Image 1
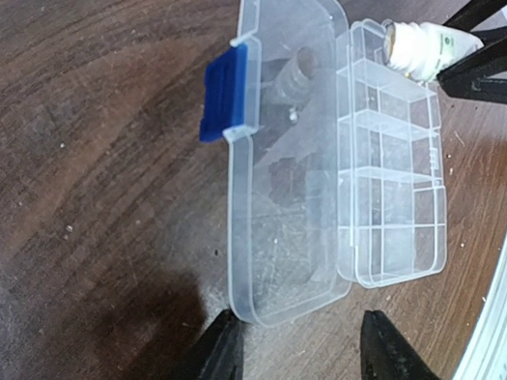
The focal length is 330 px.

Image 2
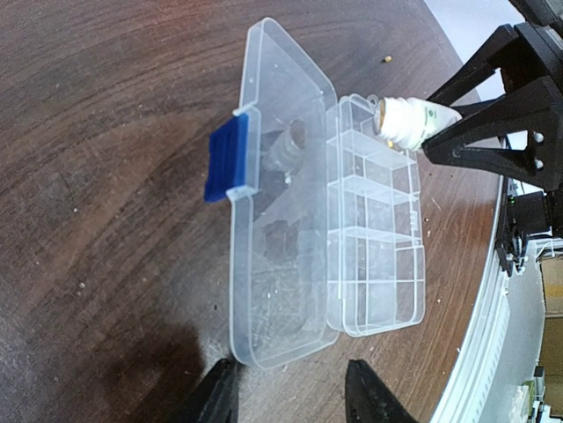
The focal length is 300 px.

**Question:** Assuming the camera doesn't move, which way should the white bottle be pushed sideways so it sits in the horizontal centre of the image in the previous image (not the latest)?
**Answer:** Left

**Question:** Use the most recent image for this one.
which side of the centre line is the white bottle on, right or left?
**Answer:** Right

